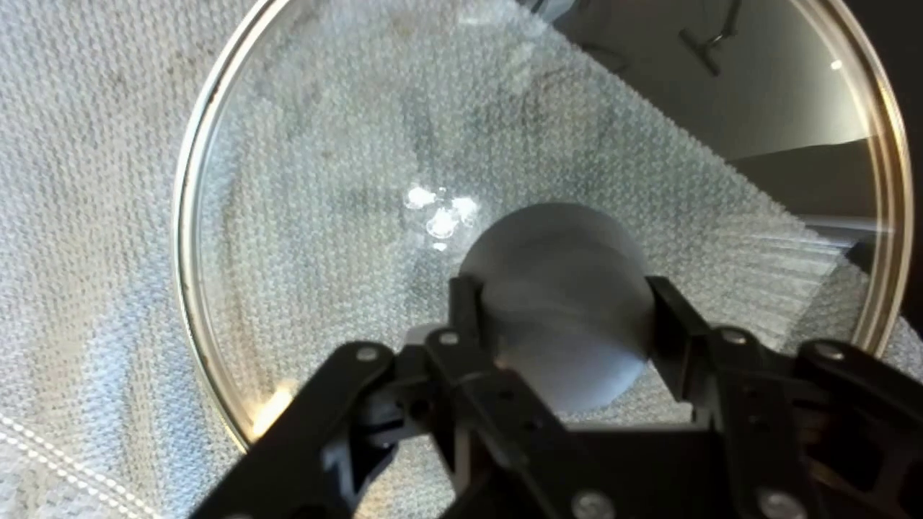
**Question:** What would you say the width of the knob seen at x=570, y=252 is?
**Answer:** I'd put it at 5 cm.

